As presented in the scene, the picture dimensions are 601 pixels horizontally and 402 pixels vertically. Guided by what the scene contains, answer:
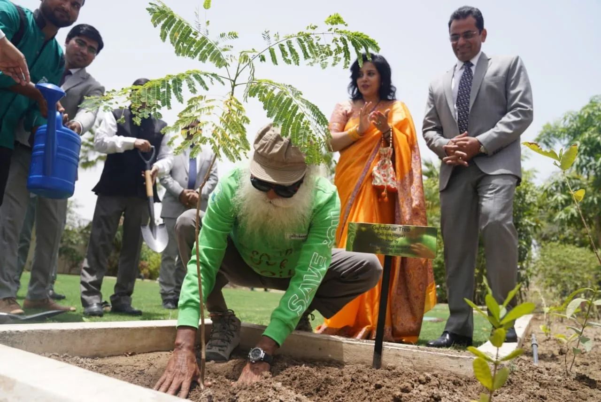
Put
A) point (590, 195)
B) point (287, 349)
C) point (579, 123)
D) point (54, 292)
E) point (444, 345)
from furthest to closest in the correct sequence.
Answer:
1. point (579, 123)
2. point (590, 195)
3. point (54, 292)
4. point (444, 345)
5. point (287, 349)

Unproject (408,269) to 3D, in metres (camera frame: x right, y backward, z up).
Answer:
(0.75, -3.62, -0.47)

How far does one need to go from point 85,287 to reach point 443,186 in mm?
2978

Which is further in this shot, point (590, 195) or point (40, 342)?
point (590, 195)

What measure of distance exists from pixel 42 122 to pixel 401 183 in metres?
2.54

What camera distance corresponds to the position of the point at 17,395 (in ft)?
4.10

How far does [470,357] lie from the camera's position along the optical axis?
2352mm

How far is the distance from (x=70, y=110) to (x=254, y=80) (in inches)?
115

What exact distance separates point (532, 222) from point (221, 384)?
11.9 metres

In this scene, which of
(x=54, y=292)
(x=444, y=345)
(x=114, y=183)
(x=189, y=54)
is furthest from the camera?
(x=54, y=292)

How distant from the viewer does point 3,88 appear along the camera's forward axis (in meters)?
3.29

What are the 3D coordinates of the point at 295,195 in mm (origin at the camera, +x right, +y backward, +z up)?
(-23, -2473, 25)

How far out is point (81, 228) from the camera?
81.5 ft

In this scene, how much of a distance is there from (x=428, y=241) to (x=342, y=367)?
2.46 ft

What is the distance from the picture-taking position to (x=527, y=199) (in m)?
12.4

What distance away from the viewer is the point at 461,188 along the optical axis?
3504 millimetres

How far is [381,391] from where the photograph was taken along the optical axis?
195cm

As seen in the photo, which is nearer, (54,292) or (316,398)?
(316,398)

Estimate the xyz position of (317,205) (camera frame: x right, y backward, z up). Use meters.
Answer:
(0.08, -2.56, -0.02)

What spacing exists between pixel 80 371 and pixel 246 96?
1055 mm

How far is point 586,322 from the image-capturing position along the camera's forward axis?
229 centimetres

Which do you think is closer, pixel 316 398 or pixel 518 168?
pixel 316 398

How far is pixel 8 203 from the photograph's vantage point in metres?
3.59
